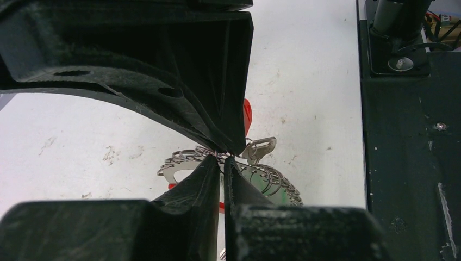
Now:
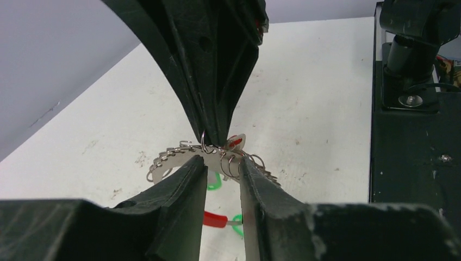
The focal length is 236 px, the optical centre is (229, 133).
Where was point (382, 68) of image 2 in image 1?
[368, 29]
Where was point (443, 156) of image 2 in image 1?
[438, 125]
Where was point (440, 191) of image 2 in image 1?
[437, 163]
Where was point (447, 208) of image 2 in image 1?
[445, 182]
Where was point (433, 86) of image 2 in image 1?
[423, 47]
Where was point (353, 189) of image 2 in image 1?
[348, 169]
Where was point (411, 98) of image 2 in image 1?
[401, 61]
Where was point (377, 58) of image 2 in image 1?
[361, 17]
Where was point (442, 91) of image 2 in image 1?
[432, 50]
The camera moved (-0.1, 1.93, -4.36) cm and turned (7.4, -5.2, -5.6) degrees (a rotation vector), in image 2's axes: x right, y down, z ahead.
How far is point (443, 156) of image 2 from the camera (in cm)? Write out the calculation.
Match in image 1: (438, 125)
Lens distortion: small
Corrected for the turn = (438, 125) rotated by (-7.4, 5.2, 5.6) degrees = (480, 180)
Shift in x = 480 - 443 = 37 px
Pixels from centre = 480 - 229 = 251 px
Depth = (focal length * move right - pixels from centre * move ahead) / shift = (236 * (-0.1) - 251 * (-4.36)) / 37 = (-23.6 - (-1094.36)) / 37 = 1070.76 / 37 = 28.9 cm
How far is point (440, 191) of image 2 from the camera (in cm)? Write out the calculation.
Match in image 1: (437, 163)
Lens distortion: small
Corrected for the turn = (437, 163) rotated by (-7.4, 5.2, 5.6) degrees = (480, 223)
Shift in x = 480 - 440 = 40 px
Pixels from centre = 480 - 229 = 251 px
Depth = (focal length * move right - pixels from centre * move ahead) / shift = (236 * (-0.1) - 251 * (-4.36)) / 40 = (-23.6 - (-1094.36)) / 40 = 1070.76 / 40 = 26.8 cm
